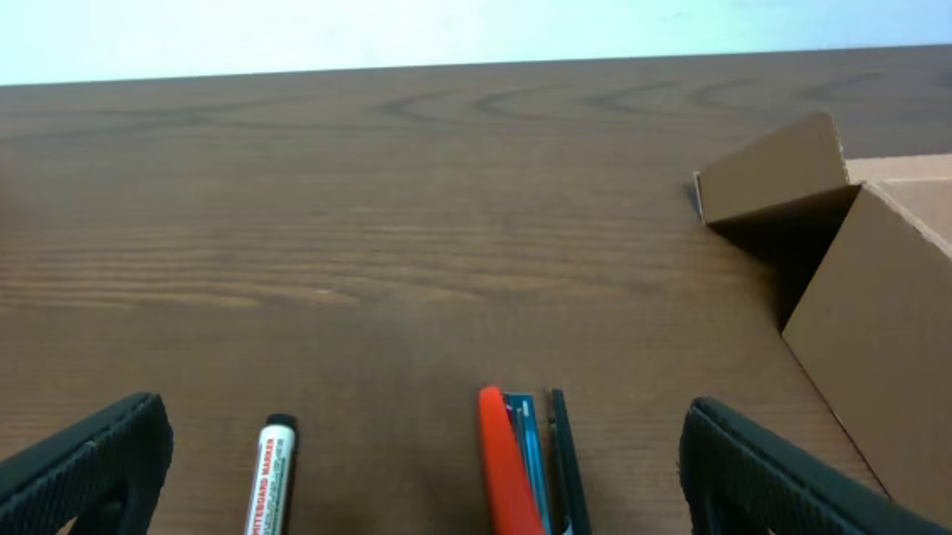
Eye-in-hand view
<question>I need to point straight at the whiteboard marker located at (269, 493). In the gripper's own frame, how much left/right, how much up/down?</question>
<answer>6.1 centimeters left, 12.5 centimeters down</answer>
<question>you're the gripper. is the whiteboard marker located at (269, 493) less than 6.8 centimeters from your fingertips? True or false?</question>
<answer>false</answer>
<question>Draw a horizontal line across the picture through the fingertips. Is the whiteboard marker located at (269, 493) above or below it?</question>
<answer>below</answer>
